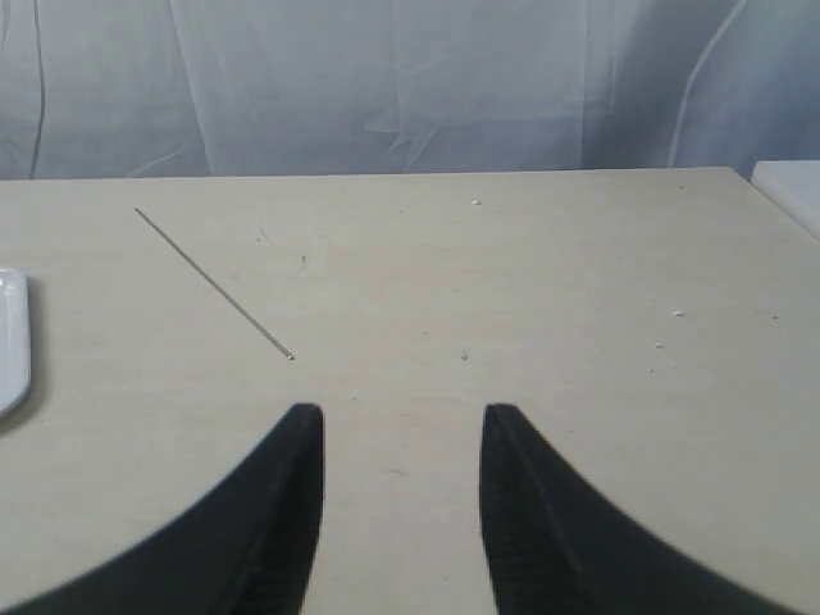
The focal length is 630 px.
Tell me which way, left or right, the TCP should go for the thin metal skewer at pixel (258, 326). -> I'd say left.
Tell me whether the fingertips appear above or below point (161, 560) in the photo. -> The fingertips appear above point (161, 560) in the photo.
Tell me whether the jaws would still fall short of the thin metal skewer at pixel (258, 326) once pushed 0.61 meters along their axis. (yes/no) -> no
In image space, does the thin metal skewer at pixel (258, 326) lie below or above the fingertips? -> The thin metal skewer at pixel (258, 326) appears above the fingertips in the frame.
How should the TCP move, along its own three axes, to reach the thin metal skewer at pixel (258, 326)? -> The gripper should go 0.103 meters to the left, 0.115 meters down and 0.311 meters forward.
